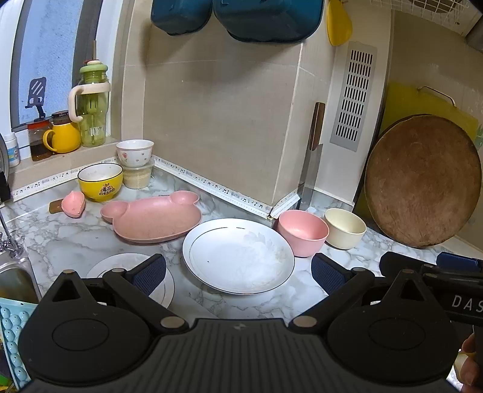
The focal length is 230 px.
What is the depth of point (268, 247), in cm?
45.2
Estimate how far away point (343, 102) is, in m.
0.515
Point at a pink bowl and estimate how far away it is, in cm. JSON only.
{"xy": [299, 225], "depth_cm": 51.3}
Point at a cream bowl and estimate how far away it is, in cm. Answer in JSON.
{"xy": [341, 220], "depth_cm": 54.7}
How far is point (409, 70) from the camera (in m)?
0.451
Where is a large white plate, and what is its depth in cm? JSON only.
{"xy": [238, 257], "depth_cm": 42.9}
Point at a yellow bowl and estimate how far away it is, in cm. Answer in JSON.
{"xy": [98, 186], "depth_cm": 47.1}
